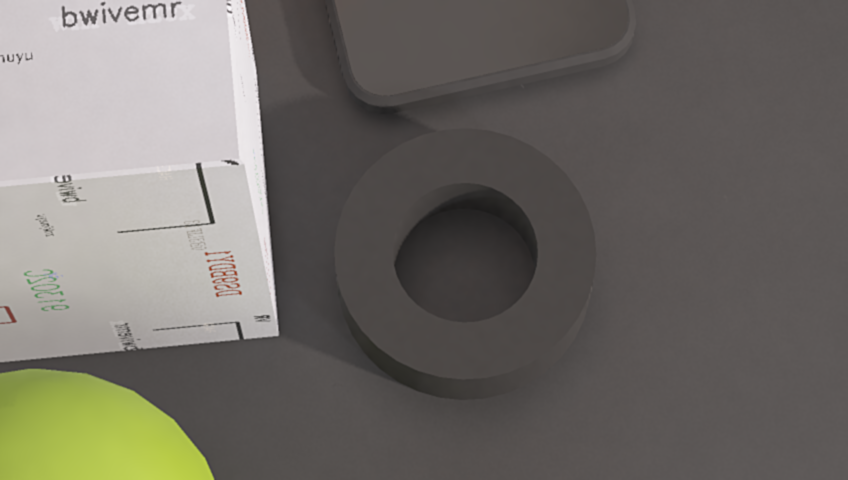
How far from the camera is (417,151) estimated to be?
0.620 metres

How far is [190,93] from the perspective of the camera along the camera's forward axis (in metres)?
0.513

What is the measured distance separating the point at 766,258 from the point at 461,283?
69mm

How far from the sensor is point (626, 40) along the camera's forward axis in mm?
640

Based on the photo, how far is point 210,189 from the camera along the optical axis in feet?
1.714

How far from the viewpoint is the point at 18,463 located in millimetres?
545

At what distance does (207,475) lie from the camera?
572 millimetres

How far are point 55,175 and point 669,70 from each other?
0.613 ft

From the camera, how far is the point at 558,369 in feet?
2.051

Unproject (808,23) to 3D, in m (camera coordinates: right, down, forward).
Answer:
(0.089, -0.050, 0.649)

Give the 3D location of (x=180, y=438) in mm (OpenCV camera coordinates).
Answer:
(-50, 41, 570)

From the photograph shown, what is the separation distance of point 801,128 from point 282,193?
0.120 metres

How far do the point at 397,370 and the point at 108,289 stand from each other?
0.072 metres

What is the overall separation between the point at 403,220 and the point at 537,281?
0.109 ft

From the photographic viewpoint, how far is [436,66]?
0.637 meters

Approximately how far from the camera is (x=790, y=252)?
0.633 meters

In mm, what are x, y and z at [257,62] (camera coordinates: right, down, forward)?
(-39, -41, 647)
